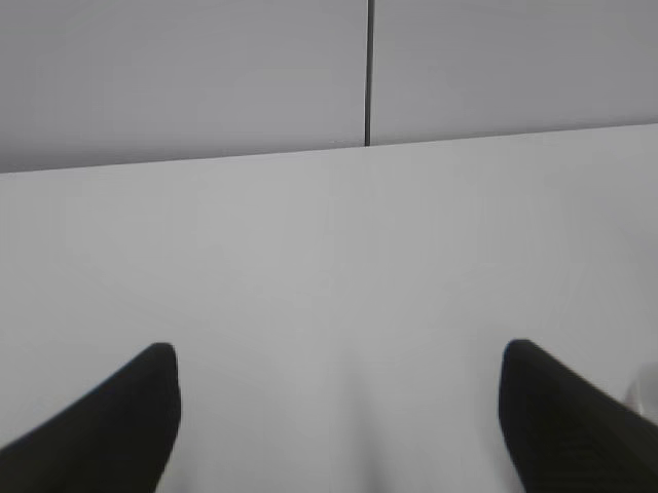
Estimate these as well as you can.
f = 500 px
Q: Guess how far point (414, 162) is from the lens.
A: 18.4 inches
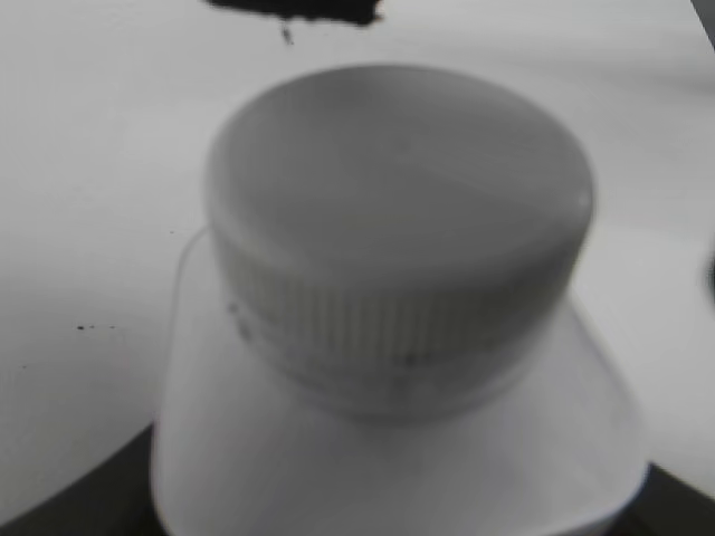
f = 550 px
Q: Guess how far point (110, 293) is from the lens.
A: 6.5 inches
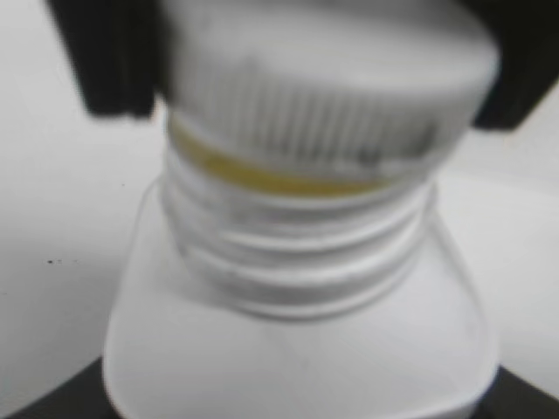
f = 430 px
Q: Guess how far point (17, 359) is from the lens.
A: 5.0 inches
